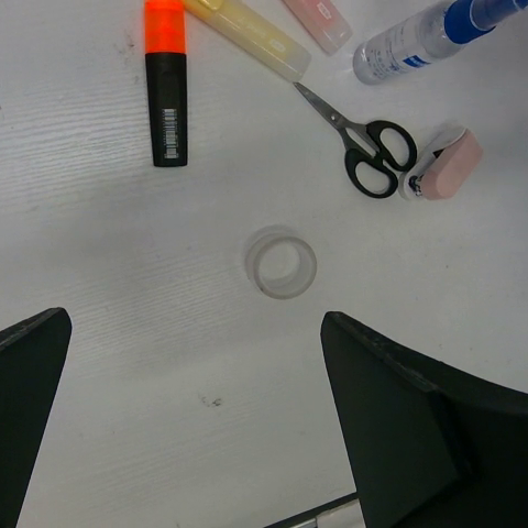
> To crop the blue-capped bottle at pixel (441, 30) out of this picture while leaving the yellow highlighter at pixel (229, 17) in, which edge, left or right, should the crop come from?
right
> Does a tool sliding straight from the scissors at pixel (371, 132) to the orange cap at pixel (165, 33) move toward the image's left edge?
yes
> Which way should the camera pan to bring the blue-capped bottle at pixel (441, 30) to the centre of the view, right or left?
right
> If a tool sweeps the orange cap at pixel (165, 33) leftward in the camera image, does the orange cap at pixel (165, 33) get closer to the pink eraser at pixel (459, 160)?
no
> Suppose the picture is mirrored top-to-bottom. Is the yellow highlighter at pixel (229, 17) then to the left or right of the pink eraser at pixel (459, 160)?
left
